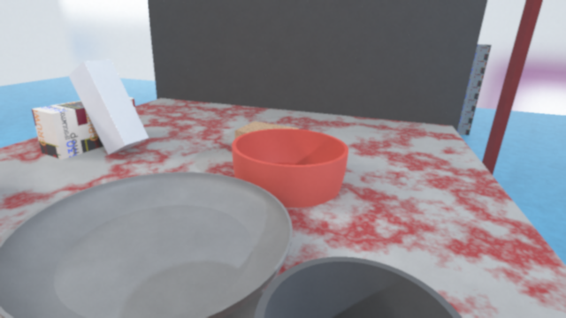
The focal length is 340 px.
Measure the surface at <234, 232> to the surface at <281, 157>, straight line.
About 19.1 cm.
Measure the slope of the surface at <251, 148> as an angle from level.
About 86°.
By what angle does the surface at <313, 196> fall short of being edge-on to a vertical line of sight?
About 9°.
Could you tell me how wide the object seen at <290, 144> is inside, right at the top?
About 13.3 cm.
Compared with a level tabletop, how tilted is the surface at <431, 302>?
About 89°.
